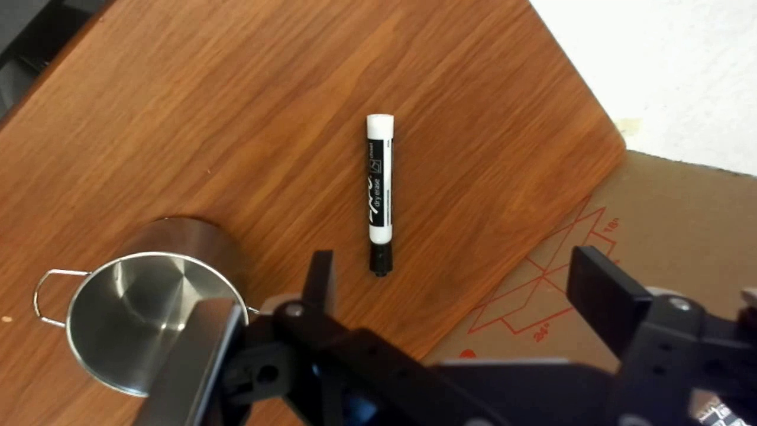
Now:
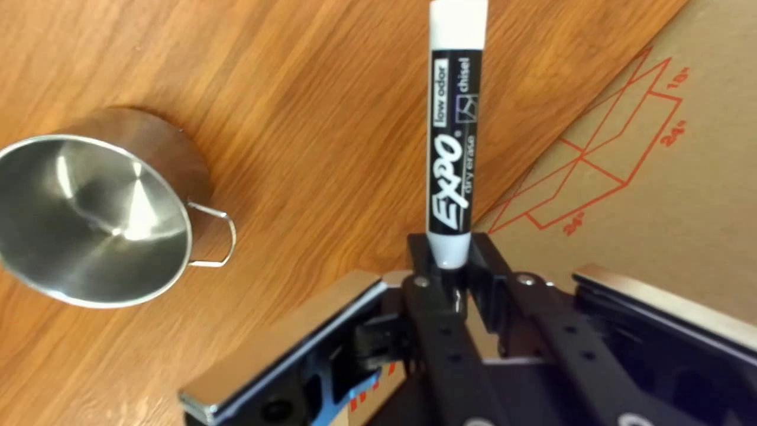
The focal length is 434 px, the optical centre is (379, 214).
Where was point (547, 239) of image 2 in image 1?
[520, 341]
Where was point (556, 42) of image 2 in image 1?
[526, 189]
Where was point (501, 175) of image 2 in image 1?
[481, 284]
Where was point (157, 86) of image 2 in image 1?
[218, 201]
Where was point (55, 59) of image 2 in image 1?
[136, 175]
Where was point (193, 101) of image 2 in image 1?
[245, 214]
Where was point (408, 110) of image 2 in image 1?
[414, 231]
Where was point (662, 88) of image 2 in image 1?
[600, 230]
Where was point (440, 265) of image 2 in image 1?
hidden
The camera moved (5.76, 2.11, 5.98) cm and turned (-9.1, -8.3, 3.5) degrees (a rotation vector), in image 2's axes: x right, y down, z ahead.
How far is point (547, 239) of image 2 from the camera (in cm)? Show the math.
In image 1: (520, 341)
Lens distortion: small
Without the rotation = (520, 341) rotated by (9.1, 8.3, -3.5) degrees = (593, 263)
Disparity in x = 593 - 547 = 46 px
Pixels from centre = 593 - 379 = 214 px
Depth = (focal length × move right - pixels from centre × move ahead) / disparity = (434 × 5.76 - 214 × 5.98) / 46 = (2499.84 - 1279.72) / 46 = 1220.12 / 46 = 26.5 cm
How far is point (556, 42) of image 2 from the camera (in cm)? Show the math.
In image 1: (526, 189)
Lens distortion: small
Without the rotation = (526, 189) rotated by (9.1, 8.3, -3.5) degrees = (601, 103)
Disparity in y = 103 - 42 = 61 px
Pixels from centre = 103 - 214 = -111 px
Depth = (focal length × move down - pixels from centre × move ahead) / disparity = (434 × 2.11 - (-111) × 5.98) / 61 = (915.74 - (-663.78)) / 61 = 1579.52 / 61 = 25.9 cm
